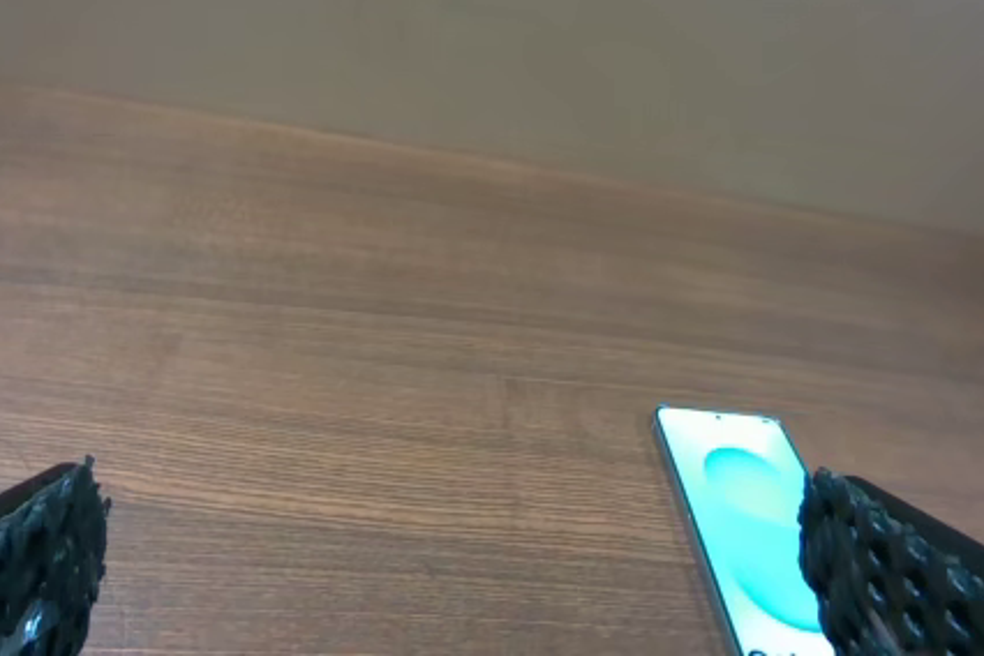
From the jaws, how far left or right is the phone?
right: 5.0in
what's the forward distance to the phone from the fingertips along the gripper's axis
~8.2in
